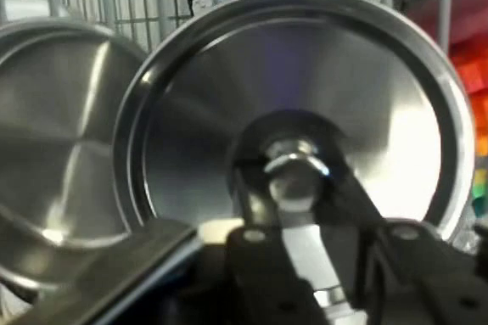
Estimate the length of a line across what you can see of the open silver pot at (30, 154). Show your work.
Physical span ≈ 8.8 cm
Opposite edges: (15, 280), (42, 19)
Span in the image = sqrt((42 - 15)^2 + (280 - 19)^2) = 262 px
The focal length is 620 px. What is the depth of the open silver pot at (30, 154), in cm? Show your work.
Distance = focal length * physical span / span in the image = 620 * 8.8 / 262 = 20.8 cm
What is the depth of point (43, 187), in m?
0.218
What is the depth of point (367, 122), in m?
0.177
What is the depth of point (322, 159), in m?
0.166
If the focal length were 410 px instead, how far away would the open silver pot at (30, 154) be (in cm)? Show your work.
Distance = focal length * physical span / span in the image = 410 * 8.8 / 262 = 13.8 cm
